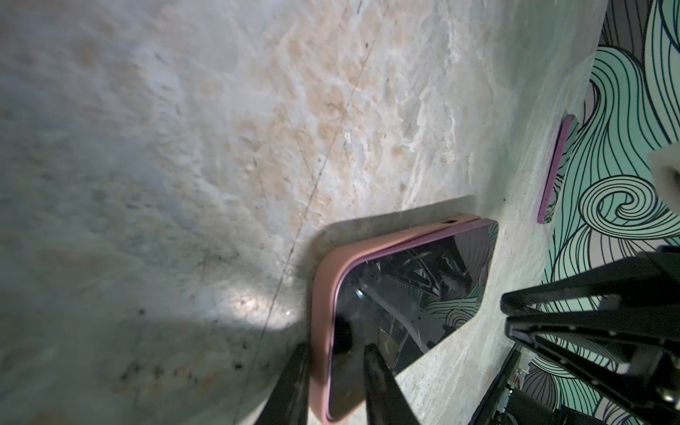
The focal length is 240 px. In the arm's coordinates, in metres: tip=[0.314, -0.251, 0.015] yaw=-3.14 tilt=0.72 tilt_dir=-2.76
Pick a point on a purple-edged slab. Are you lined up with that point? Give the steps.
Purple-edged slab: at (555, 173)
Going straight down, the gripper lands at: (332, 357)
Error right in the picture ≈ 0.412 m
Error up in the picture ≈ 0.056 m
Picture right, in the arm's axes = (cos(yaw), sin(yaw)) = (cos(-3.14), sin(-3.14)) = (-1.000, -0.002)
Picture up, in the arm's axes = (-sin(yaw), cos(yaw)) = (0.002, -1.000)
Move = error right * picture right + error up * picture up = 0.412 * (-1.000, -0.002) + 0.056 * (0.002, -1.000) = (-0.412, -0.057) m
Goal = tip + move = (0.314, -0.251) + (-0.412, -0.057) = (-0.098, -0.308) m
Distance to move = sqrt((-0.412)^2 + (-0.057)^2) = 0.416 m
Lined up (within 0.02 m)? 0.416 >= 0.02, so no
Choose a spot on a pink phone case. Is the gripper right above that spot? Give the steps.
Pink phone case: at (323, 294)
Going straight down, the gripper lands at: (332, 357)
Error right in the picture ≈ -0.004 m
Error up in the picture ≈ 0.027 m
Picture right, in the arm's axes = (cos(yaw), sin(yaw)) = (cos(-3.14), sin(-3.14)) = (-1.000, -0.002)
Picture up, in the arm's axes = (-sin(yaw), cos(yaw)) = (0.002, -1.000)
Move = error right * picture right + error up * picture up = -0.004 * (-1.000, -0.002) + 0.027 * (0.002, -1.000) = (0.004, -0.027) m
Goal = tip + move = (0.314, -0.251) + (0.004, -0.027) = (0.318, -0.278) m
Distance to move = sqrt(0.004^2 + (-0.027)^2) = 0.027 m
Lined up (within 0.02 m)? 0.027 >= 0.02, so no
